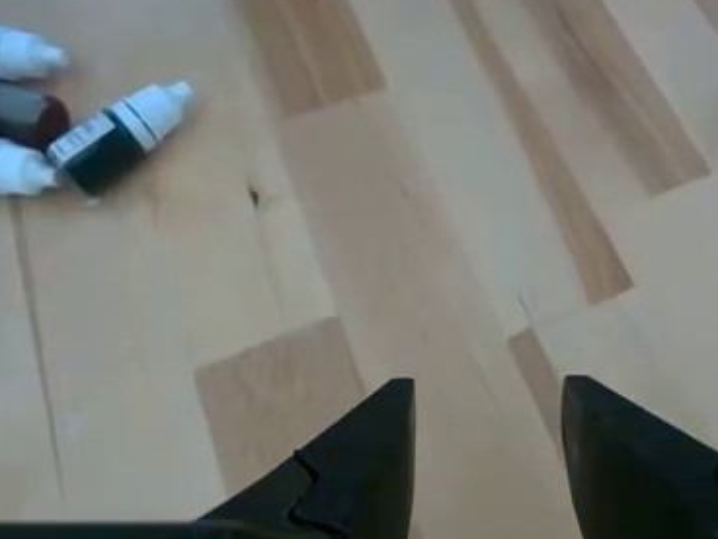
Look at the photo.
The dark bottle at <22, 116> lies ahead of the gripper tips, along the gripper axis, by 113mm.
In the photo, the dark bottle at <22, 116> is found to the left of the gripper.
